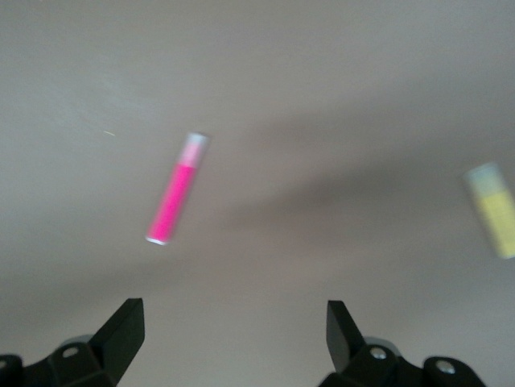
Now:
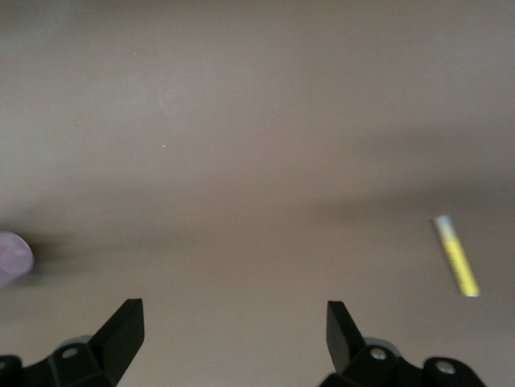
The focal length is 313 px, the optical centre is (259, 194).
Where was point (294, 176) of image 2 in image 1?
[304, 147]
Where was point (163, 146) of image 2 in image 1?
[114, 138]
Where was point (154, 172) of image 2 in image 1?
[108, 177]
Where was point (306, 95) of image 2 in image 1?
[306, 32]
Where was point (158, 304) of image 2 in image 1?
[148, 356]
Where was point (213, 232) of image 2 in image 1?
[207, 244]
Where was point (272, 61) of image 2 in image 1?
out of view
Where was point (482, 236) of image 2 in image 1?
out of view
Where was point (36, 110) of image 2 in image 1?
out of view
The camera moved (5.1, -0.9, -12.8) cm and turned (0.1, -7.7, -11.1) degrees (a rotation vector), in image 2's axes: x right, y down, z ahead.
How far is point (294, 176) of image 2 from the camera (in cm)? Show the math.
Same point in image 1: (304, 147)
Lens distortion: small
Corrected for the turn = (304, 147) rotated by (-0.1, 7.7, 11.1) degrees = (356, 160)
Parallax in x = 356 − 294 = 62 px
Pixels from centre = 356 − 259 = 97 px
Depth = (focal length × move right − pixels from centre × move ahead) / parallax = (313 × 5.1 − 97 × (-12.8)) / 62 = (1596.3 − (-1241.6)) / 62 = 2837.9 / 62 = 45.8 cm
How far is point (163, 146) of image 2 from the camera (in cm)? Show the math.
Same point in image 1: (114, 138)
Lens distortion: small
Corrected for the turn = (114, 138) rotated by (-0.1, 7.7, 11.1) degrees = (175, 120)
Parallax in y = 120 − 146 = -26 px
Pixels from centre = 120 − 194 = -74 px
Depth = (focal length × move down − pixels from centre × move ahead) / parallax = (313 × (-0.9) − (-74) × (-12.8)) / (-26) = (-281.7 − 947.2) / (-26) = -1228.9 / (-26) = 47.3 cm
